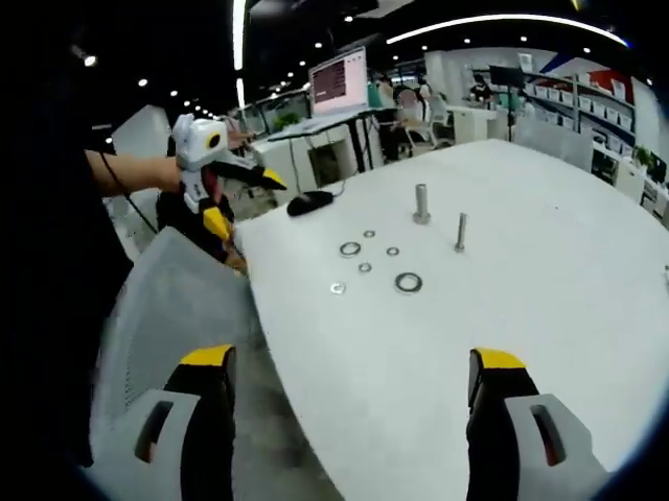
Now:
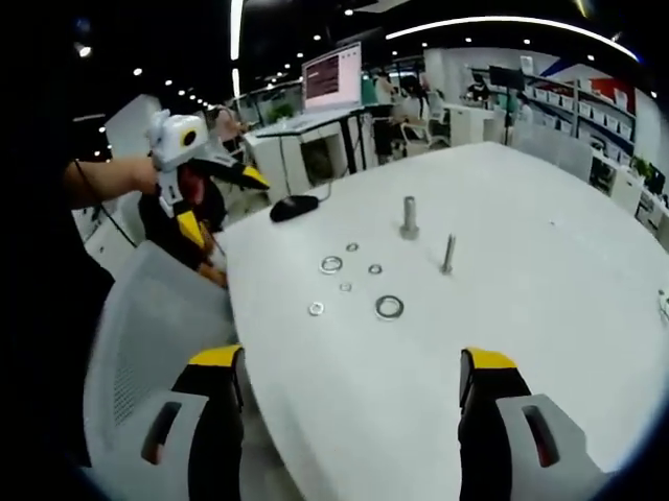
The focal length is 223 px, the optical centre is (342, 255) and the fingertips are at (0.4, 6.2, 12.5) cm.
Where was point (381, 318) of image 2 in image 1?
[402, 292]
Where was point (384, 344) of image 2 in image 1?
[405, 315]
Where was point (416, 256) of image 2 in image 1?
[430, 238]
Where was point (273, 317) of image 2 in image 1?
[295, 298]
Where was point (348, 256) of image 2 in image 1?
[366, 241]
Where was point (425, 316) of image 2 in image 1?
[442, 292]
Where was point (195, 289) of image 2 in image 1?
[217, 276]
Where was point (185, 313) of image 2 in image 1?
[206, 298]
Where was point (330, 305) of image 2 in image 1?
[351, 284]
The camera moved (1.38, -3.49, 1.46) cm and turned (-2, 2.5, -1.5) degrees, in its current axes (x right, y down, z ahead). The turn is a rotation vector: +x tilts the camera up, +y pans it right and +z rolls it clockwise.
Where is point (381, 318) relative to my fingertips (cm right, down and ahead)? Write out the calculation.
In image 1: (402, 292)
Lens distortion: small
With the camera's turn undone = (402, 292) rotated by (2, -2.5, 1.5) degrees = (391, 285)
Disparity in y = 285 - 318 = -33 px
Pixels from centre = 285 - 255 = 30 px
Depth = (focal length * move down - pixels from centre * move ahead) / disparity = (223 * (-3.49) - 30 * 1.46) / (-33) = (-778.27 - 43.8) / (-33) = -822.07 / (-33) = 24.9 cm
Right of the camera ≈ 4.6 cm
Down from the camera ≈ 7.4 cm
From the fingertips = (right, down, depth) - fingertips = (4.6, 7.4, 24.9) - (0.4, 6.2, 12.5) = (4.2, 1.2, 12.4) cm
Would the fingertips close on that exact spot? no
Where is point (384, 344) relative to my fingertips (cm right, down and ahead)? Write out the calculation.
In image 1: (405, 315)
Lens distortion: too large to triangulate
Depth ≈ 22.1 cm
Right of the camera ≈ 4.5 cm
Down from the camera ≈ 9.6 cm
From the fingertips = (right, down, depth) - fingertips = (4.5, 9.6, 22.1) - (0.4, 6.2, 12.5) = (4.1, 3.4, 9.6) cm
Would the fingertips close on that exact spot? no
